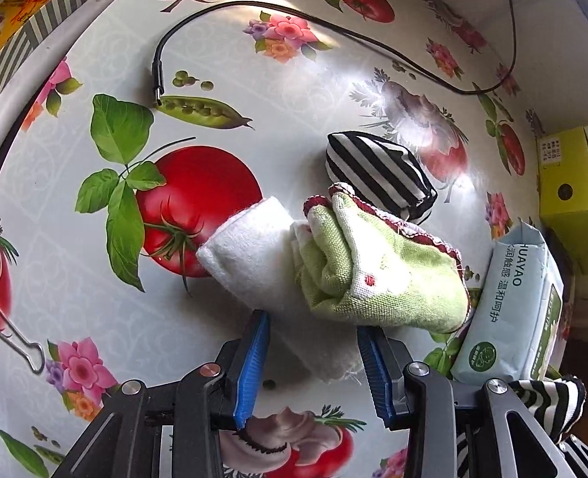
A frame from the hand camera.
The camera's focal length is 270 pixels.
**Depth-wise, the white towel at x=250, y=256 or the spot at x=487, y=104: which comes first?**
the white towel at x=250, y=256

**Is the spot at x=311, y=126 further away from the camera than the spot at x=277, y=233?**
yes

**I want to know how far the spot at x=148, y=356 is from the camera.**
roughly 117 mm

